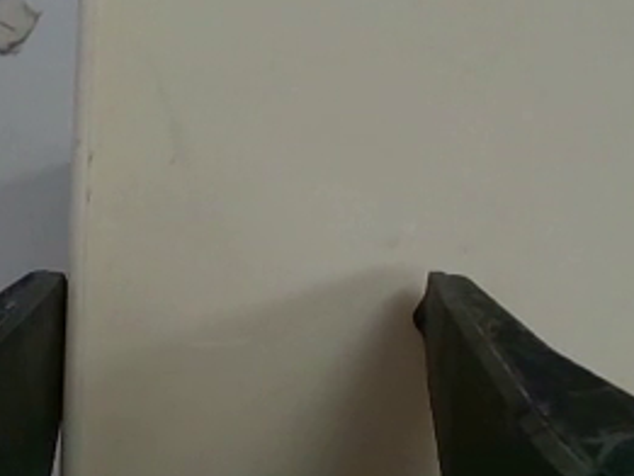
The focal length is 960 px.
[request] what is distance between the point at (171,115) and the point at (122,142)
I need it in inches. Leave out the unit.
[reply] 0.3
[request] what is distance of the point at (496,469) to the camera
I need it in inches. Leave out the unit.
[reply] 3.9
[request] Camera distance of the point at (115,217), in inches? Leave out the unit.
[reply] 5.6
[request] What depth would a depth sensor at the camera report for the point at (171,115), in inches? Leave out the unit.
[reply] 5.8
